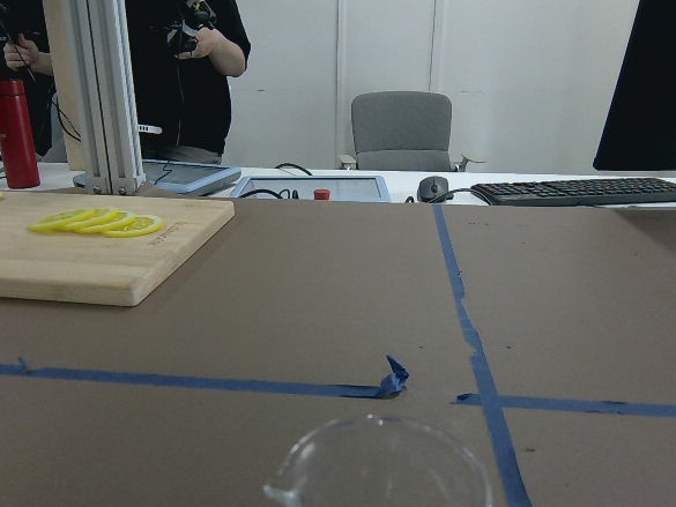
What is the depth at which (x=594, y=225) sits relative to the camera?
1.917ft

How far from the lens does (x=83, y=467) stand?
0.785 feet

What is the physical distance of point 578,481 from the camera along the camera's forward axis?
23.6 centimetres

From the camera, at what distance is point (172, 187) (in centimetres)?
103.0

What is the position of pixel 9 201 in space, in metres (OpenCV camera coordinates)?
(-0.364, -0.058, 0.589)

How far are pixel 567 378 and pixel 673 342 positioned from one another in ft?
0.315

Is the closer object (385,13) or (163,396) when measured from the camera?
(163,396)

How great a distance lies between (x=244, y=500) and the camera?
0.734 ft

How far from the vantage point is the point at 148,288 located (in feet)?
1.327

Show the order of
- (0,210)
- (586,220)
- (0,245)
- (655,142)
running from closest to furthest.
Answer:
1. (0,245)
2. (0,210)
3. (586,220)
4. (655,142)

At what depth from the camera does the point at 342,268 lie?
0.464 metres

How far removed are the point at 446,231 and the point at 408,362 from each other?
0.857ft

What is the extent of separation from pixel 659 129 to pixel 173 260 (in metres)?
0.614

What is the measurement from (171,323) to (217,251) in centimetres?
14.4

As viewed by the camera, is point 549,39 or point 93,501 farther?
point 549,39

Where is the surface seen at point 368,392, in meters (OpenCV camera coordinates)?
(0.017, 0.076, 0.295)

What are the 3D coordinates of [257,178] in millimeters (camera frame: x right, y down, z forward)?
(-168, -156, 1107)

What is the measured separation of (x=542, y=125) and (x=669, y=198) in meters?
1.502

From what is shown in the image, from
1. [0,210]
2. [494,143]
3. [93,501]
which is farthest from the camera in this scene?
[494,143]

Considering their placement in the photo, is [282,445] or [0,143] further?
[0,143]

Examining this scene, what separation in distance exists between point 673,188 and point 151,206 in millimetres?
1048

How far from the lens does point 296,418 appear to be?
0.273 metres

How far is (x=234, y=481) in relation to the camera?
0.233 meters
